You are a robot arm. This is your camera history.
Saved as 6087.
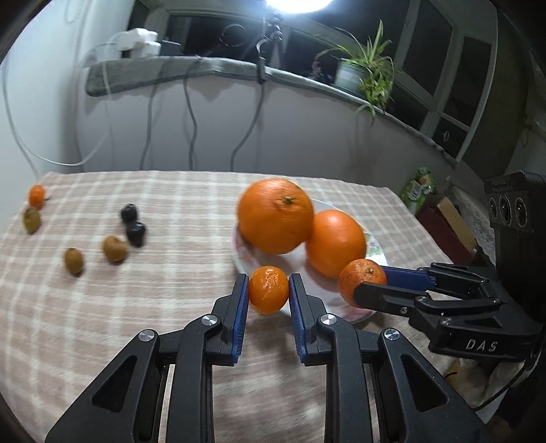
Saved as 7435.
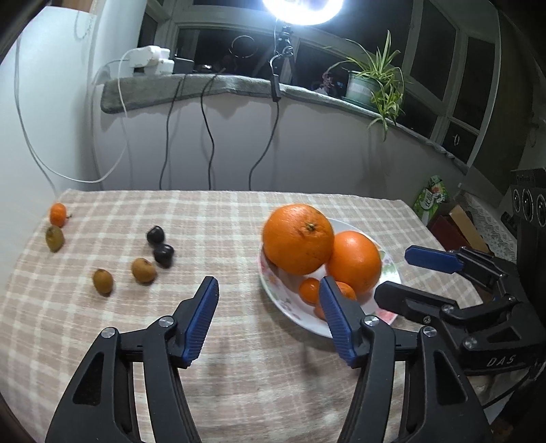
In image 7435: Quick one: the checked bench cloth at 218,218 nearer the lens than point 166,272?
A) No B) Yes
A
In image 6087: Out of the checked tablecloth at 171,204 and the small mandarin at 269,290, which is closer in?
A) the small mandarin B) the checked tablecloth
A
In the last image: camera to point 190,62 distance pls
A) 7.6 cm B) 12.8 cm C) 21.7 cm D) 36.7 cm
D
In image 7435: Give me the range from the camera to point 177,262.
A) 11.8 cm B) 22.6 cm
B
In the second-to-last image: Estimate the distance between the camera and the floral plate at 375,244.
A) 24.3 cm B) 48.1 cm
A
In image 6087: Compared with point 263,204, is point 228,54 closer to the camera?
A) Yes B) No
B
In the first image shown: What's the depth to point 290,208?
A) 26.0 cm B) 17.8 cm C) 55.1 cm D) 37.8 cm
B
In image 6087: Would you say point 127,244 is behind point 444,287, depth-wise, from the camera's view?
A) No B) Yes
B
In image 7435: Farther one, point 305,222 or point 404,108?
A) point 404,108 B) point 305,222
A
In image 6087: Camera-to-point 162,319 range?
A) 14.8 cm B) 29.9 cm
A
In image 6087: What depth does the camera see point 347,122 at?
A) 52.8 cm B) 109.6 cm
A
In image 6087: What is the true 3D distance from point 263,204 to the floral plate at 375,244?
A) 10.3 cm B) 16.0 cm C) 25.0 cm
B
